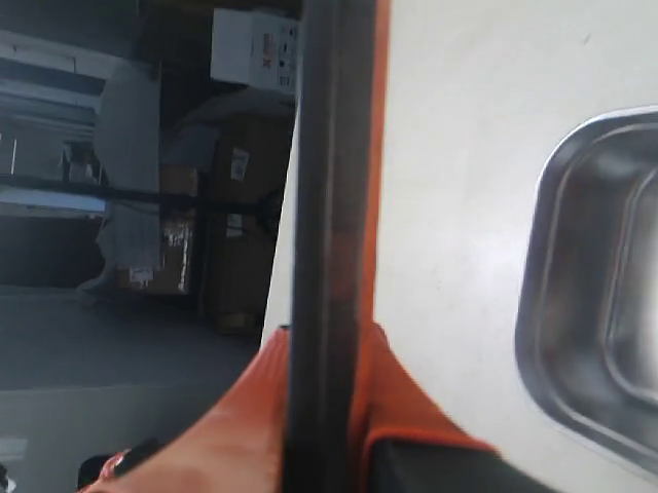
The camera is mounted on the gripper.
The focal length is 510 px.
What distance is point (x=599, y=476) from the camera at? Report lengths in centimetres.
approx. 29.1 cm
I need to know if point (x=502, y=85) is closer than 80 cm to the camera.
yep
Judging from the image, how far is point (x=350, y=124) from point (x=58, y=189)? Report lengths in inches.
approx. 56.8 in
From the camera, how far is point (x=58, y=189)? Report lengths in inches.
approx. 52.2 in
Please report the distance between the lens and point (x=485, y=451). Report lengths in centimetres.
approx. 7.0 cm
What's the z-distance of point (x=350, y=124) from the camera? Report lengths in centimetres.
approx. 6.9 cm
